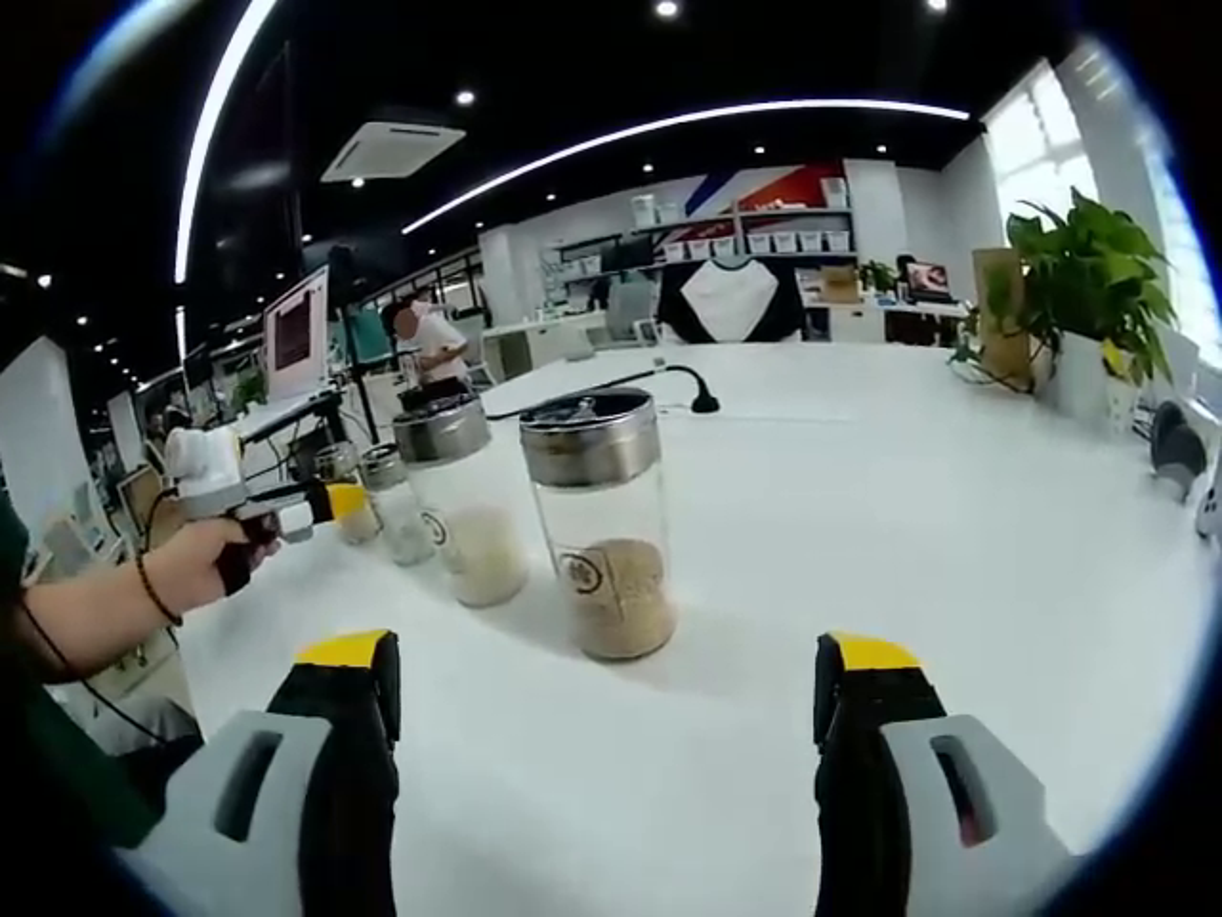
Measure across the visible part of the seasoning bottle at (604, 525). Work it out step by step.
Actual span ≈ 4.7 cm
Opposite edges: (548, 534), (663, 517)
Span in the image = √((663 − 548)² + (534 − 517)²) = 116 px
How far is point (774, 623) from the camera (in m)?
0.181
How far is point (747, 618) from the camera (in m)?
0.190
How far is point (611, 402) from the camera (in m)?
0.160
